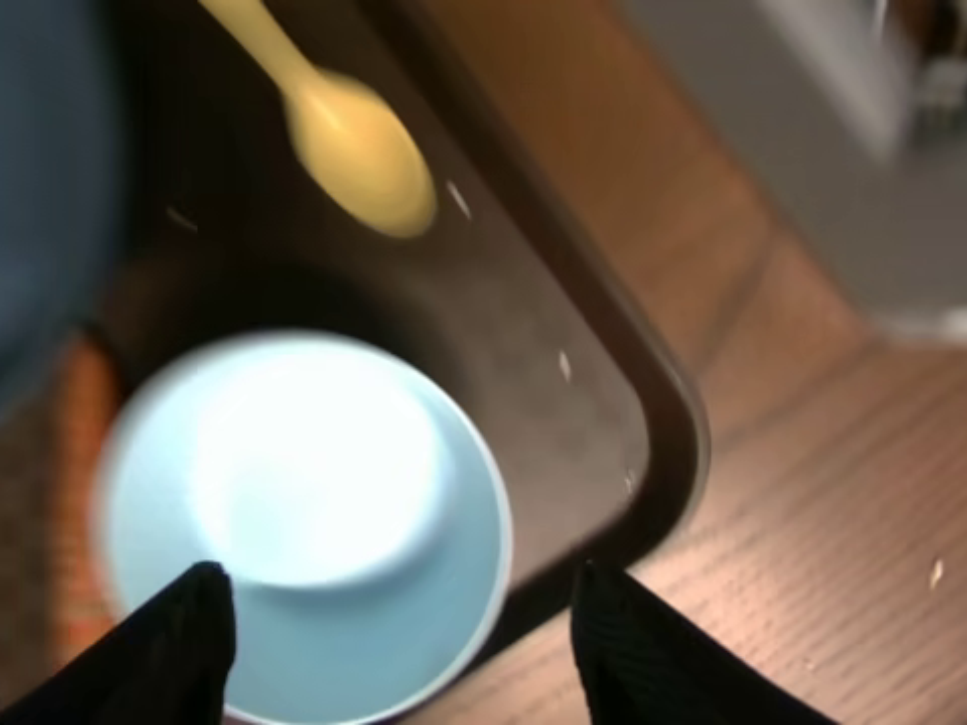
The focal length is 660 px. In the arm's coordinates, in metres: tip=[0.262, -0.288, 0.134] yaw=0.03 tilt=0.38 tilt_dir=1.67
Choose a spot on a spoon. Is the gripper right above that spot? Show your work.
Spoon: at (353, 141)
Going straight down, the gripper lands at: (403, 432)
Gap right in the image ≈ -0.017 m
Gap up in the image ≈ 0.096 m
Image right, in the arm's axes = (cos(yaw), sin(yaw)) = (cos(0.03), sin(0.03)) = (1.000, 0.030)
Image up, in the arm's axes = (-sin(yaw), cos(yaw)) = (-0.030, 1.000)
Move = gap right · image right + gap up · image up = -0.017 · (1.000, 0.030) + 0.096 · (-0.030, 1.000) = (-0.020, 0.095) m
New position = tip + move = (0.262, -0.288) + (-0.020, 0.095) = (0.242, -0.193) m
Length of the move = √((-0.020)² + 0.095²) = 0.097 m
Lined up (within 0.02 m)? 0.097 ≥ 0.02, so no
